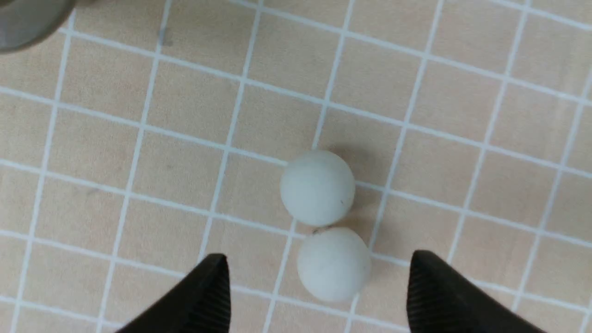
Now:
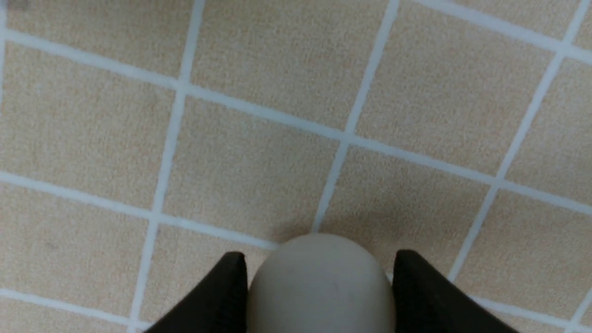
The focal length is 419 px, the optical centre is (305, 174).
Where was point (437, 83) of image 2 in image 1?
[370, 72]
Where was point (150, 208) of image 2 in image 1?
[224, 143]
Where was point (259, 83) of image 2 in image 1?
[282, 74]
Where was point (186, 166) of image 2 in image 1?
[244, 119]
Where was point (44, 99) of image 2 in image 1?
[174, 85]
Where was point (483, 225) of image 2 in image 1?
[403, 149]
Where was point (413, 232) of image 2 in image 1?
[366, 154]
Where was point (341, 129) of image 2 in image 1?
[323, 97]
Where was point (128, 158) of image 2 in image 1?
[215, 115]
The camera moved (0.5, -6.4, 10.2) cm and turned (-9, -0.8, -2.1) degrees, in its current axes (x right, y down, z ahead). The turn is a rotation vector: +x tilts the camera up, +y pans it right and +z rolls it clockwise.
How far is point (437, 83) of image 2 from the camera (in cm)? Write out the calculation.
In image 1: (370, 72)
Lens distortion: small
Without the rotation = (370, 72) rotated by (9, 0.8, 2.1) degrees = (385, 1)
Parallax in y = 1 - 83 = -82 px
Pixels from centre = 1 - 174 = -173 px
Depth = (focal length * move down - pixels from centre * move ahead) / parallax = (419 * (-6.4) - (-173) * 10.2) / (-82) = (-2681.6 - (-1764.6)) / (-82) = -917 / (-82) = 11.2 cm
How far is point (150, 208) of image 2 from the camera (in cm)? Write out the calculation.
In image 1: (224, 143)
Lens distortion: small
Without the rotation = (224, 143) rotated by (9, 0.8, 2.1) degrees = (231, 73)
Parallax in y = 73 - 208 = -135 px
Pixels from centre = 73 - 174 = -101 px
Depth = (focal length * move down - pixels from centre * move ahead) / parallax = (419 * (-6.4) - (-101) * 10.2) / (-135) = (-2681.6 - (-1030.2)) / (-135) = -1651.4 / (-135) = 12.2 cm
